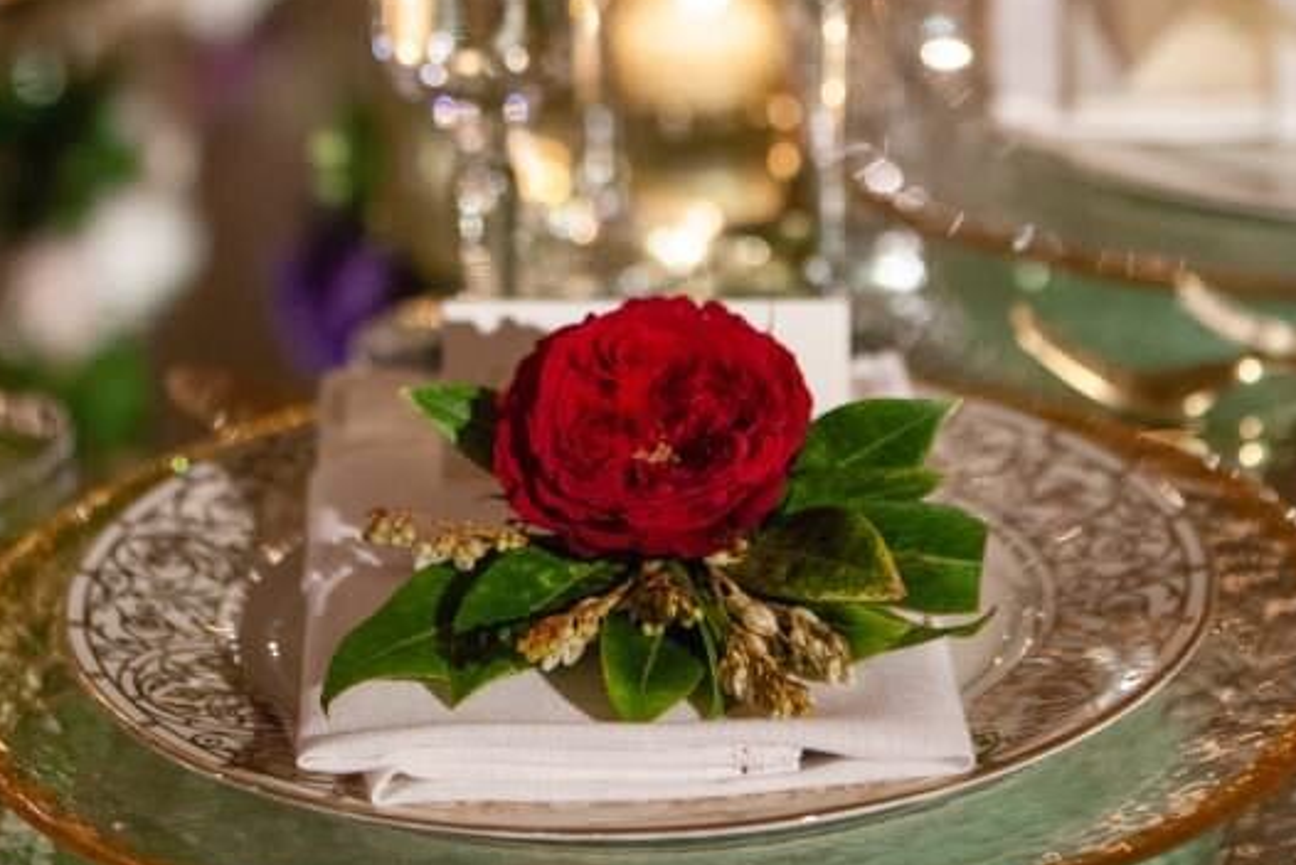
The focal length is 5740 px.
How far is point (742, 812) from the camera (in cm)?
123.4
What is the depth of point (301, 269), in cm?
164.1
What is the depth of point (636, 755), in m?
1.245
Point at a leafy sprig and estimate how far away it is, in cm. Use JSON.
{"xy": [686, 609], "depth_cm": 125.7}
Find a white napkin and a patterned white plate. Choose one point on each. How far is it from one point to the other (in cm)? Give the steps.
White napkin: at (545, 713), depth ≈ 126.1 cm
Patterned white plate: at (1016, 681), depth ≈ 129.3 cm
Gap in the image plane ≈ 10.6 cm
Depth gap = 129.3 - 126.1 = 3.2 cm
Straight-line distance = √(gap in the image plane² + depth gap²) = √(10.6² + 3.2²) = 11.1 cm
